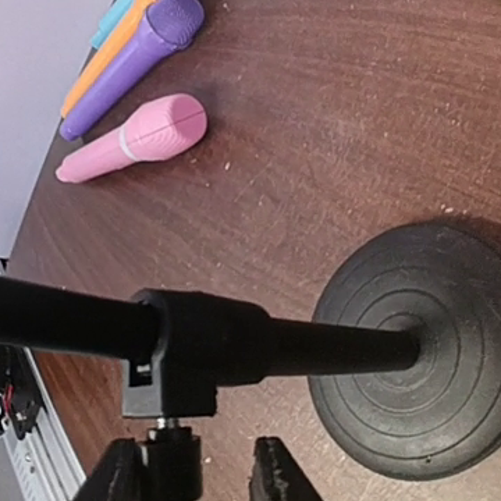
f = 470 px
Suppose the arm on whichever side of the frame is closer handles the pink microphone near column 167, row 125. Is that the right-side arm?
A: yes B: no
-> B
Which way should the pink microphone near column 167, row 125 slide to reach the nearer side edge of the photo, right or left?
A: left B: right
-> A
